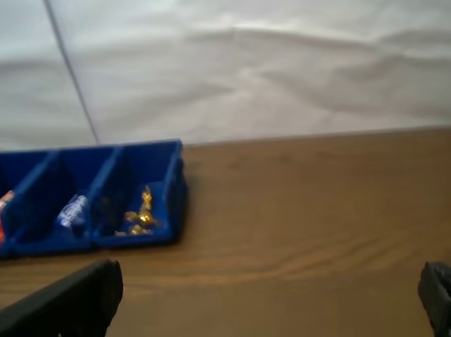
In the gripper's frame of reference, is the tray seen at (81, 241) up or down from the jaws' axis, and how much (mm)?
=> 199 mm down
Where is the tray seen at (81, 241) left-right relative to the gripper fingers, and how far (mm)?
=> 244 mm to the left
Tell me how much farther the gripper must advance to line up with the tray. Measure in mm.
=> about 225 mm
